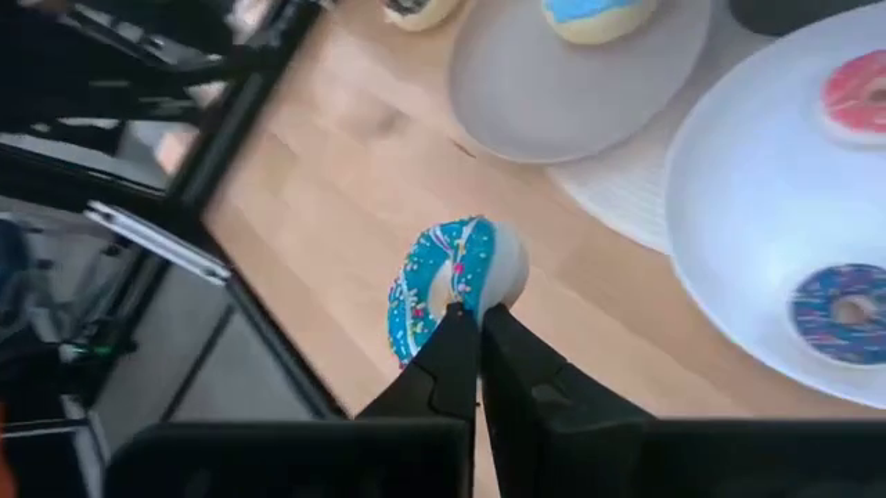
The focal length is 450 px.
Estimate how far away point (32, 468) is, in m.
2.018
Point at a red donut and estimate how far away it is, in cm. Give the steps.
Position in the image: (853, 96)
Endpoints: (854, 60), (854, 141)
Apparent size = 141 - 60 = 81 px
True size ~ 4.2 cm
Distance from the camera = focal length * true size / apparent size = 450 * 4.2 / 81 = 23.3 cm
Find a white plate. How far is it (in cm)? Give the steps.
Position in the image: (777, 194)
Endpoints: (775, 43), (775, 368)
Apparent size = 368 - 43 = 325 px
True size ~ 17.5 cm
Distance from the camera = focal length * true size / apparent size = 450 * 17.5 / 325 = 24.2 cm
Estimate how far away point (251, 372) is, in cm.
44.2
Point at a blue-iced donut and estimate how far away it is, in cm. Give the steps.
Position in the image: (847, 338)
Endpoints: (838, 266), (838, 360)
Apparent size = 360 - 266 = 94 px
True size ~ 4.3 cm
Distance from the camera = focal length * true size / apparent size = 450 * 4.3 / 94 = 20.6 cm
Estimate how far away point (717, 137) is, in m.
0.259
